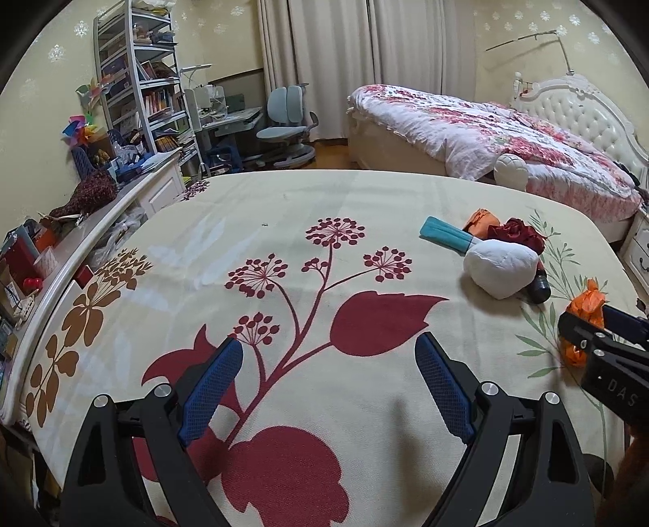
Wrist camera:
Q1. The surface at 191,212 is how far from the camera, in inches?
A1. 12.7 inches

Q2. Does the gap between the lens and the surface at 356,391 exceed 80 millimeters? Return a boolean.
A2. True

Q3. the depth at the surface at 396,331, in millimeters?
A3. 157 millimeters

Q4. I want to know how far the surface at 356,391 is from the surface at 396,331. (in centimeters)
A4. 4.9 centimeters

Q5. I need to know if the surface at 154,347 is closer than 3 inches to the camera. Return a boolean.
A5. False

